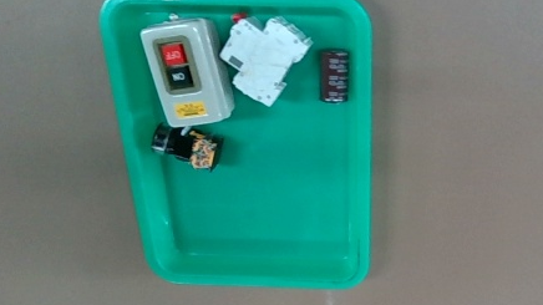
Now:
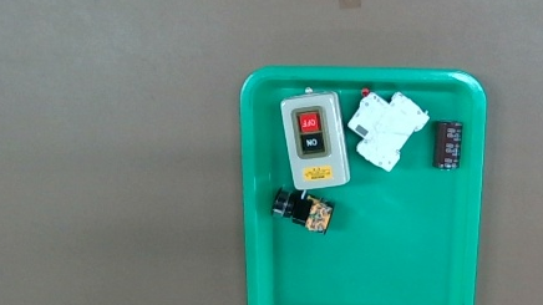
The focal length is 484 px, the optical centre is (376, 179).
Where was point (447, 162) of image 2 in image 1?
[332, 95]
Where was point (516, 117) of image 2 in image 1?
[410, 44]
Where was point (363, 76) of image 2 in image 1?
[234, 0]
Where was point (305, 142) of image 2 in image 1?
[171, 76]
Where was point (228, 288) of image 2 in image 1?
[125, 223]
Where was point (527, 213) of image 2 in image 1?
[426, 147]
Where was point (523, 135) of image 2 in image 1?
[419, 63]
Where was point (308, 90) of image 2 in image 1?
[172, 16]
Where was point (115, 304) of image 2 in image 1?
[12, 240]
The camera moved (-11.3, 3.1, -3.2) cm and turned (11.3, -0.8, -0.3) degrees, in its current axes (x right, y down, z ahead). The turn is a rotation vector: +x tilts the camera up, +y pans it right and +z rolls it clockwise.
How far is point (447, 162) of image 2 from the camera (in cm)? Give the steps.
Same point in image 1: (332, 95)
Lens distortion: small
With the camera's turn undone = (332, 95) rotated by (-11.3, 0.8, 0.3) degrees = (340, 191)
Parallax in x = 340 − 447 = -107 px
Pixels from centre = 340 − 376 = -36 px
Depth = (focal length × move right − pixels from centre × move ahead) ÷ parallax = (484 × (-11.3) − (-36) × (-3.2)) ÷ (-107) = (-5469.2 − 115.2) ÷ (-107) = -5584.4 ÷ (-107) = 52.2 cm
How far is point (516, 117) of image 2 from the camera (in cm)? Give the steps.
Same point in image 1: (410, 44)
Lens distortion: small
With the camera's turn undone = (410, 44) rotated by (-11.3, 0.8, 0.3) degrees = (416, 143)
Parallax in x = 416 − 516 = -100 px
Pixels from centre = 416 − 376 = 40 px
Depth = (focal length × move right − pixels from centre × move ahead) ÷ parallax = (484 × (-11.3) − 40 × (-3.2)) ÷ (-100) = (-5469.2 − (-128)) ÷ (-100) = -5341.2 ÷ (-100) = 53.4 cm
